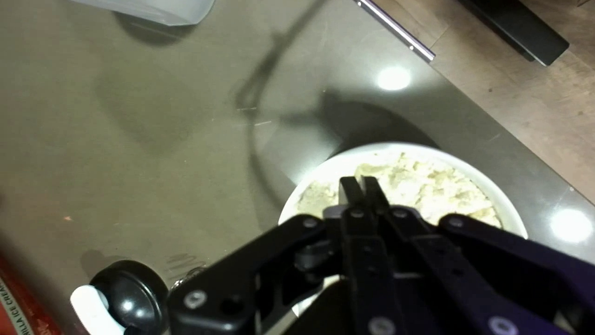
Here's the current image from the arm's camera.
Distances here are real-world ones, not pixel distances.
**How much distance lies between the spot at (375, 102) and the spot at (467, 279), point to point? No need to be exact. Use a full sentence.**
Measured point to point, the spot at (375, 102) and the spot at (467, 279) are 21 cm apart.

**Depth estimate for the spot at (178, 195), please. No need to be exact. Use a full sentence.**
The spot at (178, 195) lies at roughly 34 cm from the camera.

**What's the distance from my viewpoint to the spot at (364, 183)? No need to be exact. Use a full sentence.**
In camera coordinates, the spot at (364, 183) has a depth of 16 cm.

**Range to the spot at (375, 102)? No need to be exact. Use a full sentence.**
In camera coordinates, the spot at (375, 102) has a depth of 28 cm.

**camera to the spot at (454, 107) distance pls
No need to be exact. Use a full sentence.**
In this image, the depth of the spot at (454, 107) is roughly 27 cm.

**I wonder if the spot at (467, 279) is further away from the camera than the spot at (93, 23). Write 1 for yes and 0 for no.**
0

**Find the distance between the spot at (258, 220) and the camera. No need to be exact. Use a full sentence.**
The camera sees the spot at (258, 220) at a depth of 32 cm.

